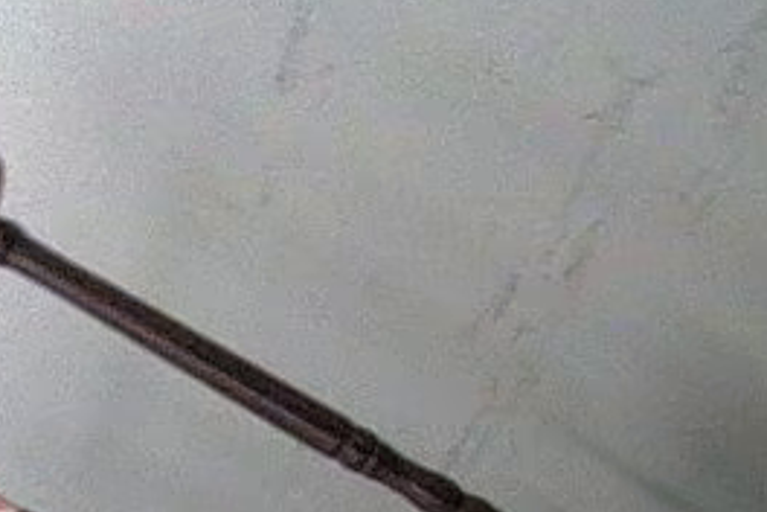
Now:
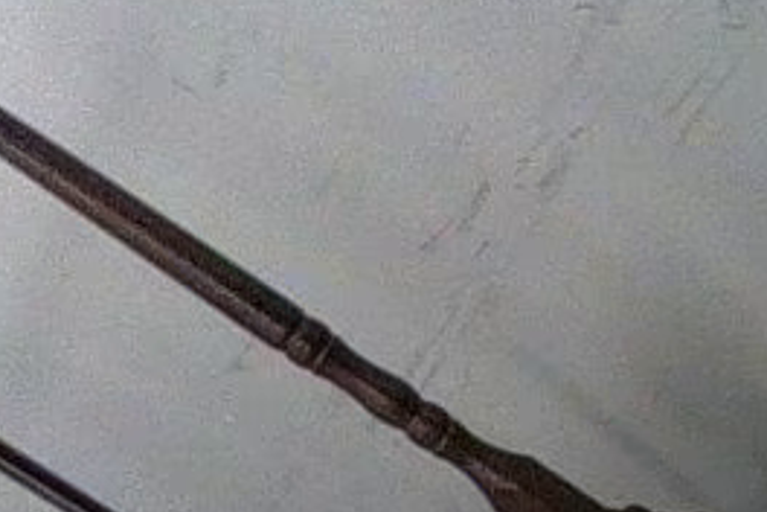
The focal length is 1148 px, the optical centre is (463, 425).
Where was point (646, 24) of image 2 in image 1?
[650, 128]
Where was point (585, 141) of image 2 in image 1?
[603, 233]
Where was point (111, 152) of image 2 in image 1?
[172, 267]
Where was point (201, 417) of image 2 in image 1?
[270, 496]
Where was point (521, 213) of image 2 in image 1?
[550, 300]
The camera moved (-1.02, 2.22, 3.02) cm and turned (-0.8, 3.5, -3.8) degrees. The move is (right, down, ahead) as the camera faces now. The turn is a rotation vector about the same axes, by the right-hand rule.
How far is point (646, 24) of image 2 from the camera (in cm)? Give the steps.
In image 1: (650, 128)
Lens distortion: small
Without the rotation = (650, 128) rotated by (0.8, -3.5, 3.8) degrees = (599, 124)
Disparity in y = 124 - 24 = 100 px
Pixels from centre = 124 - 425 = -301 px
Depth = (focal length × move down - pixels from centre × move ahead) / disparity = (1148 × 2.22 - (-301) × 3.02) / 100 = (2548.56 - (-909.02)) / 100 = 3457.58 / 100 = 34.6 cm
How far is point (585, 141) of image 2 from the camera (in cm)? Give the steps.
In image 1: (603, 233)
Lens distortion: small
Without the rotation = (603, 233) rotated by (0.8, -3.5, 3.8) degrees = (545, 225)
Disparity in y = 225 - 141 = 84 px
Pixels from centre = 225 - 425 = -200 px
Depth = (focal length × move down - pixels from centre × move ahead) / disparity = (1148 × 2.22 - (-200) × 3.02) / 84 = (2548.56 - (-604)) / 84 = 3152.56 / 84 = 37.5 cm
